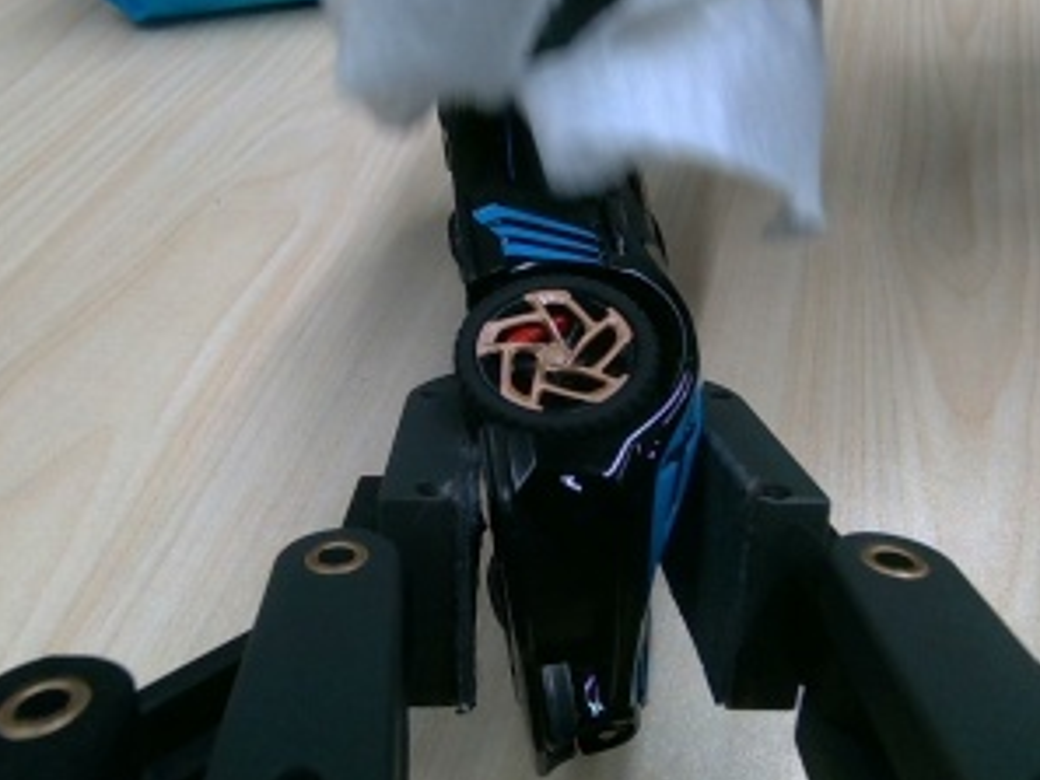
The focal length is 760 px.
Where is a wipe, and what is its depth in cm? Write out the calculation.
Location: (684, 78)
Edges: (362, 97), (824, 97)
Span in pixels = 824 − 362 = 462 px
Real span ≈ 6.0 cm
Distance from the camera = focal length × real span ÷ span in pixels = 760 × 6.0 ÷ 462 = 9.9 cm
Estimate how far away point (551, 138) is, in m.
0.09
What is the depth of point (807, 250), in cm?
18.1
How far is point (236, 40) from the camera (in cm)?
25.3
